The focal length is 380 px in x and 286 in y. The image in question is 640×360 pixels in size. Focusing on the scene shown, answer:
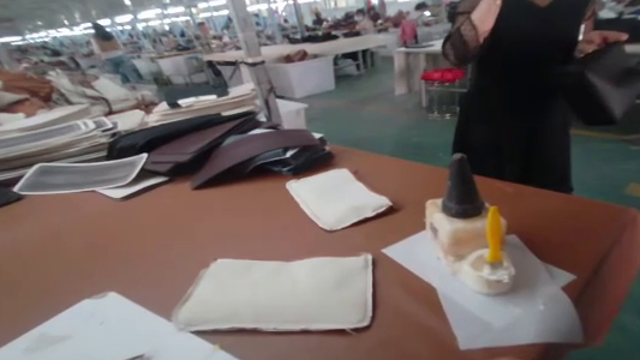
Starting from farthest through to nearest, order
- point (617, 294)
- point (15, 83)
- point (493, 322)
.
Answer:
point (15, 83) > point (617, 294) > point (493, 322)

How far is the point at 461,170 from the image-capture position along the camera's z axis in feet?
1.84

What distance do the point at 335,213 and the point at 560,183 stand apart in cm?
99.0

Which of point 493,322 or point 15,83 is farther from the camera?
point 15,83

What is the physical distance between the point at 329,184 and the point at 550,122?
0.77 meters

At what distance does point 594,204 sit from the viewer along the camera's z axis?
0.75 metres

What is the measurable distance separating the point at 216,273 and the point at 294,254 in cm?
14.6

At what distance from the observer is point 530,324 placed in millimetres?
491

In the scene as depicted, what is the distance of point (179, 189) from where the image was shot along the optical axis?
1158mm

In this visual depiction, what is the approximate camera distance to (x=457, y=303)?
54.2 centimetres

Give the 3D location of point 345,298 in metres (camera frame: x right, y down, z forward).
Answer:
(0.041, 0.247, 0.589)

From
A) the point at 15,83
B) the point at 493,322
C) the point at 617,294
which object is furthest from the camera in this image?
the point at 15,83

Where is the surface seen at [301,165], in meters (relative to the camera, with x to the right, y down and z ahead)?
(-0.053, -0.060, 1.145)

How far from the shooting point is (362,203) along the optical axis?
84.5cm

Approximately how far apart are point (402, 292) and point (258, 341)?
0.760 feet

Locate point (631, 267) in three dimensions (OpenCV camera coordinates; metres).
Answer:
(0.685, 0.258, 0.775)

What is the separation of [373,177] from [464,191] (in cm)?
39.2

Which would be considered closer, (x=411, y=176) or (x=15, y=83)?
(x=411, y=176)

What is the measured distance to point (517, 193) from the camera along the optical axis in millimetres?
781

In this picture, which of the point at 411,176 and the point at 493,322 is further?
the point at 411,176

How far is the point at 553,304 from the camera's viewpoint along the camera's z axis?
1.686 ft

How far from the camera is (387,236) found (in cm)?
73.5

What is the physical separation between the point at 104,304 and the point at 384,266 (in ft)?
1.60
